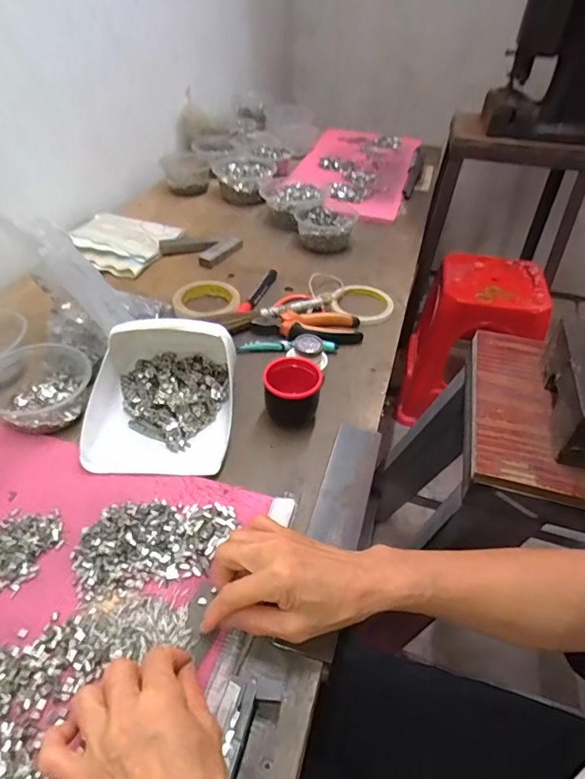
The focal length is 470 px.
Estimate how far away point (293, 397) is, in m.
0.519
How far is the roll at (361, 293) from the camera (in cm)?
73.6
